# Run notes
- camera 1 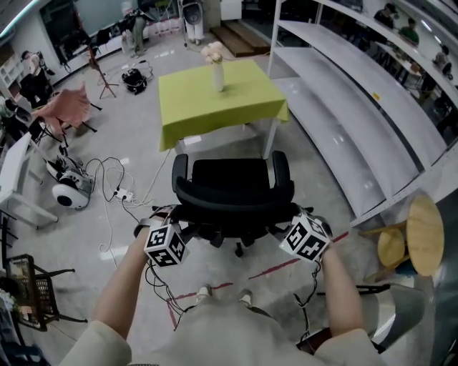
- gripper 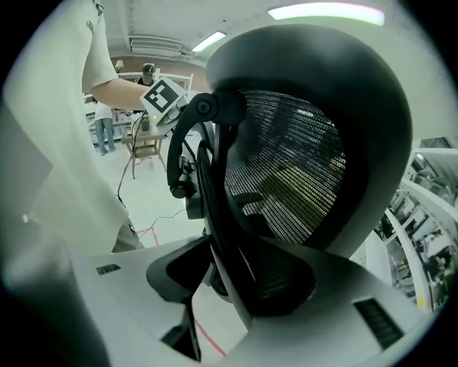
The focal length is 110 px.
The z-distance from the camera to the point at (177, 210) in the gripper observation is 1.28 m.
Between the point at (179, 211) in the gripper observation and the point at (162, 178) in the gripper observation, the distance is 0.72 m.
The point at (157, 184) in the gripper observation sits 1.48 m from the camera.
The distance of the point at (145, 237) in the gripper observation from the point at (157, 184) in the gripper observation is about 0.82 m.
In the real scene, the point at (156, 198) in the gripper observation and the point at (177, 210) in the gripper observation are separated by 0.37 m, point to point.
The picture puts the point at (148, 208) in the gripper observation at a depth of 1.16 m.
